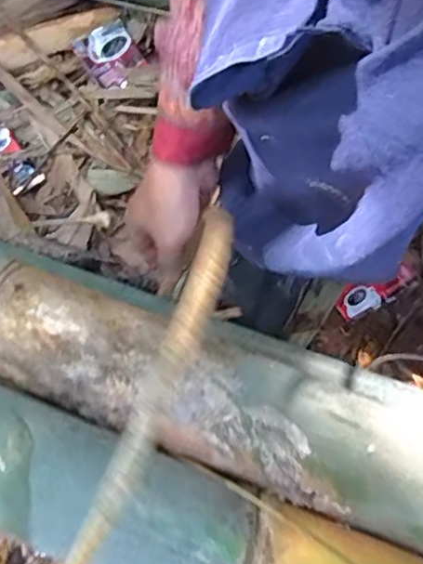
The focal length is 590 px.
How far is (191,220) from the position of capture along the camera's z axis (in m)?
0.529

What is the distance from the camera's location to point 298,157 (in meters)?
0.276

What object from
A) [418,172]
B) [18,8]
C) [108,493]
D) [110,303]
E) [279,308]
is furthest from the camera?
[18,8]

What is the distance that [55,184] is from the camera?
65.9 centimetres

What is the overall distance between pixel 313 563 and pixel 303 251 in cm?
20.7

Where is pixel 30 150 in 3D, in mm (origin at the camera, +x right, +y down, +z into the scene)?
(-210, -152, 670)

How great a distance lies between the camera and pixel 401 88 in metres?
0.182

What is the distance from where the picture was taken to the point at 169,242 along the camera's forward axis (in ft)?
1.738

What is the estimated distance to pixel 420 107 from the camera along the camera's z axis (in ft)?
0.599

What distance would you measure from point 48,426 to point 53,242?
244 mm

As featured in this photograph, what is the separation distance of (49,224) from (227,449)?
1.116 feet

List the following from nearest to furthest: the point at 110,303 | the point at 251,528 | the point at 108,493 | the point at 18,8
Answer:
1. the point at 108,493
2. the point at 251,528
3. the point at 110,303
4. the point at 18,8

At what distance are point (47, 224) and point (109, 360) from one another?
261 millimetres

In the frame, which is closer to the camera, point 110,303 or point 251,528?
point 251,528

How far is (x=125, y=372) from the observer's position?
0.440 m

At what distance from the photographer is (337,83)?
0.197m

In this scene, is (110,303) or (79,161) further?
(79,161)

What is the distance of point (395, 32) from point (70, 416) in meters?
0.357

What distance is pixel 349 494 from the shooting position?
16.80 inches

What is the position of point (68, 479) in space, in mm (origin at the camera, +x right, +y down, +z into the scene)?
(-97, 133, 409)

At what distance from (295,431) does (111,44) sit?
0.521 m

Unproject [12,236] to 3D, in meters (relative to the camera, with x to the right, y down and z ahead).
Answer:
(-0.217, -0.050, 0.635)

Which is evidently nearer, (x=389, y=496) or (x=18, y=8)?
(x=389, y=496)
